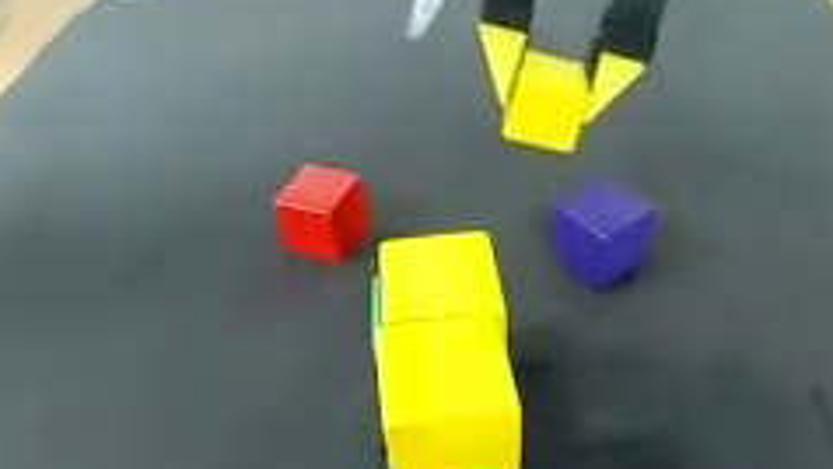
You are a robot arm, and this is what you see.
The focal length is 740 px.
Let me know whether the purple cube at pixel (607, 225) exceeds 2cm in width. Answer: yes
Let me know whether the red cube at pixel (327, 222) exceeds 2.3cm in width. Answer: yes
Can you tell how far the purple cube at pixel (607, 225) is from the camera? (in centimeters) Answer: 30cm
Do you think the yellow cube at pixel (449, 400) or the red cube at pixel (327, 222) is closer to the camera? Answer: the yellow cube
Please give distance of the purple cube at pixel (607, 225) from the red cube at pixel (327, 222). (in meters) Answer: 0.12m
